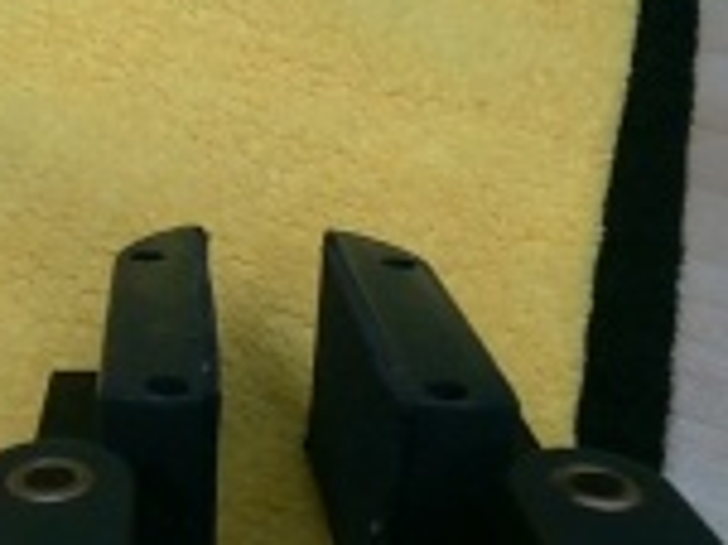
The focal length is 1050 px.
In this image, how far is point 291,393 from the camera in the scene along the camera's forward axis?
106 millimetres

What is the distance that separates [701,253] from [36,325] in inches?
3.18

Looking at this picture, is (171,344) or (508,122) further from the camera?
(508,122)

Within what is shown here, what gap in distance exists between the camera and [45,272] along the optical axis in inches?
4.56

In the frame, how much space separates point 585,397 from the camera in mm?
124

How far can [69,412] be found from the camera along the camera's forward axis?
8.5 cm

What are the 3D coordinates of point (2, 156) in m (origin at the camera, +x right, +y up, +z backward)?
(-0.044, 0.014, -0.121)

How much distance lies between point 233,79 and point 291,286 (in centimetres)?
3.0

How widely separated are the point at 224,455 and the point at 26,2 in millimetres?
71

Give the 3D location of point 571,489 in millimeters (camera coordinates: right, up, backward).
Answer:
(13, -15, -73)

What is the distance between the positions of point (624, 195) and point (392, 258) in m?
0.052

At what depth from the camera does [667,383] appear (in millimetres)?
127

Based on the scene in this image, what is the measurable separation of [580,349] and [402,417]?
0.185ft

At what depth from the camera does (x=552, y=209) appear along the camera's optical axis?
13.5cm

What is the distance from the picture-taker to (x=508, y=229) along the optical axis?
0.132 metres

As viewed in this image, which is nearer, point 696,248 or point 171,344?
point 171,344

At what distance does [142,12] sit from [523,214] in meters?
0.055

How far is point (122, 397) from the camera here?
0.071m

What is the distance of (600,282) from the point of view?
0.432ft

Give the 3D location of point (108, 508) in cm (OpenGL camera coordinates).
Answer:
(-1.6, -1.5, -6.4)
